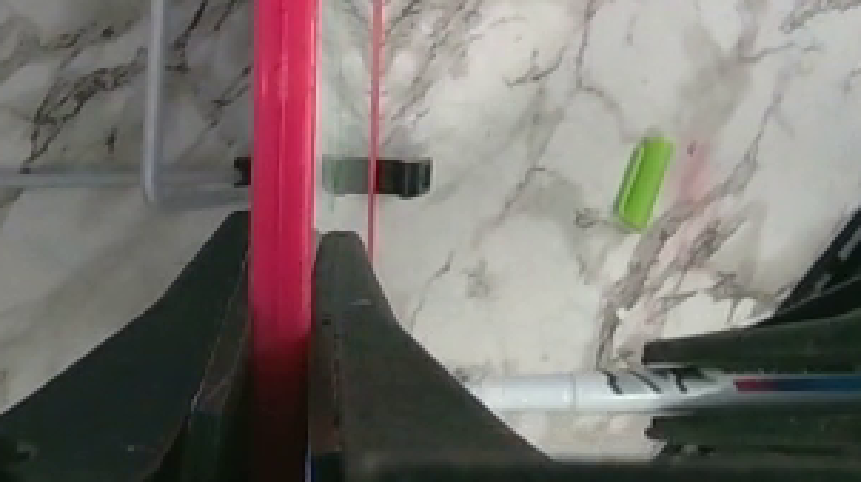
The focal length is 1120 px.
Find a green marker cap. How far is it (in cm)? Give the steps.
Position in the image: (640, 183)
Endpoints: (627, 227), (658, 135)
Apparent size = sqrt((658 - 627)^2 + (227 - 135)^2) = 97 px
Real size: about 4.4 cm
Distance from the camera = focal length * real size / apparent size = 1120 * 4.4 / 97 = 50.8 cm
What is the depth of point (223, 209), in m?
0.401
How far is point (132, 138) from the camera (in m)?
0.382
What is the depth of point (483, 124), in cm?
45.5
